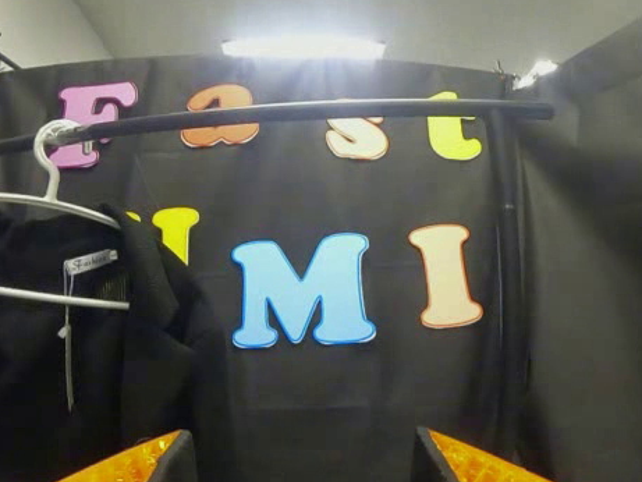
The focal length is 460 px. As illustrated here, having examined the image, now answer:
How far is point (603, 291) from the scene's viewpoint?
816 millimetres

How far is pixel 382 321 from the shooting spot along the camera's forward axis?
1.05 metres

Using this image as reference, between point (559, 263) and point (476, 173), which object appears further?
point (476, 173)

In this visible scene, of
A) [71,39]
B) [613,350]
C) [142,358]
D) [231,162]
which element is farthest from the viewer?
[71,39]

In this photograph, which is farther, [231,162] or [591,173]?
[231,162]

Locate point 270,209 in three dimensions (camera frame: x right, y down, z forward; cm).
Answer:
(-12.9, -9.2, 114.3)

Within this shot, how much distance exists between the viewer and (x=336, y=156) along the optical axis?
1207mm

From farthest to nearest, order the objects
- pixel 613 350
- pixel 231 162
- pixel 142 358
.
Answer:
pixel 231 162 > pixel 613 350 > pixel 142 358

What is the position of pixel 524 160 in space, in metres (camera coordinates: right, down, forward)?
(0.573, -0.256, 1.149)

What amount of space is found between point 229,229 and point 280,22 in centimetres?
207.5

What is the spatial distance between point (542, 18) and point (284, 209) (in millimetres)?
2441

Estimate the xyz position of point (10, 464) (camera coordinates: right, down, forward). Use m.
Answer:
(-0.303, 0.248, 0.306)

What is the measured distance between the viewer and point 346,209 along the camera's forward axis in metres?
1.15

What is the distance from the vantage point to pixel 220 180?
1160 mm

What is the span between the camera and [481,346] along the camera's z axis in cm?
103.5

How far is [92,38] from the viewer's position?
2404 mm

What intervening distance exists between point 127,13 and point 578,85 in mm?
2615

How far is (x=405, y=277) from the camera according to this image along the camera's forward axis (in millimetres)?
1087

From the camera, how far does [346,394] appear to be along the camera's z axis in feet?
3.28

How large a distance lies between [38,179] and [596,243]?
144.6 centimetres

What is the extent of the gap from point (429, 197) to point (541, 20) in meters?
2.19

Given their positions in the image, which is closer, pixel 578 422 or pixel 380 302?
pixel 578 422

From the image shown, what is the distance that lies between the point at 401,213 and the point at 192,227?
54.1cm
